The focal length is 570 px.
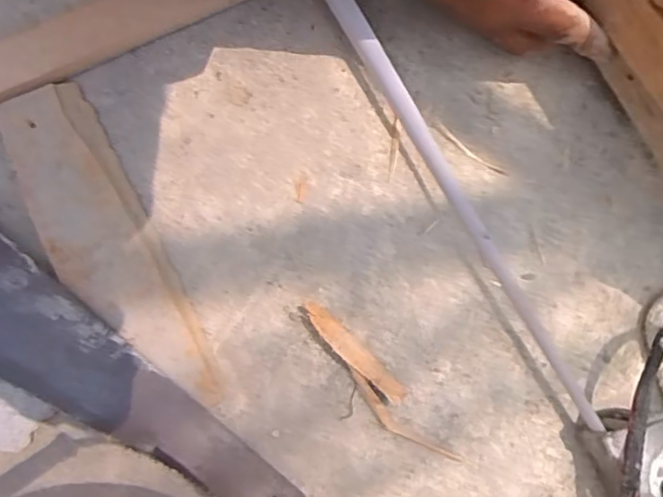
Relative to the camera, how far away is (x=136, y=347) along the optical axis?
1.026ft

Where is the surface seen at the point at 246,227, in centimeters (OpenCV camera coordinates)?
(-5.5, -1.3, 35.1)

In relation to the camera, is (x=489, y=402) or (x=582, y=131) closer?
(x=489, y=402)

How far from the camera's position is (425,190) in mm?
372

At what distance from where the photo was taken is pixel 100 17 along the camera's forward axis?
0.354 metres

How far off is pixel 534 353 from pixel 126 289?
24.7 centimetres

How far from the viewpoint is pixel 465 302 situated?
364 mm

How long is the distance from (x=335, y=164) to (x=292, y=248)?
0.063 meters

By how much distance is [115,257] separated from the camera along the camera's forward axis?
32.2 centimetres

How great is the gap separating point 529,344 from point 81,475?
0.276 m

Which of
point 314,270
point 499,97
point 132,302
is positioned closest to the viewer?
point 132,302

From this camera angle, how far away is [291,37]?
383mm

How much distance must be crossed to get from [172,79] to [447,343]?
24.3 cm

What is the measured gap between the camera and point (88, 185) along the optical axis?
333 mm

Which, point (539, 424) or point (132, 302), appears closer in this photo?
point (132, 302)

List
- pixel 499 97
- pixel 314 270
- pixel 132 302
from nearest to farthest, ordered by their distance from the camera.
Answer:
1. pixel 132 302
2. pixel 314 270
3. pixel 499 97

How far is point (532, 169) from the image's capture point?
0.388 meters

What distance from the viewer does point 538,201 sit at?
38.5 centimetres

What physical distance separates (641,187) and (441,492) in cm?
22.9

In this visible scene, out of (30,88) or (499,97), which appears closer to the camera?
(30,88)

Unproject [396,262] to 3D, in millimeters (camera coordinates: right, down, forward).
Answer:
(38, 9, 360)

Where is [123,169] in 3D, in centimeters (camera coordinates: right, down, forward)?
(-13.3, -5.0, 34.4)

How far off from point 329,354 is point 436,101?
0.587 feet
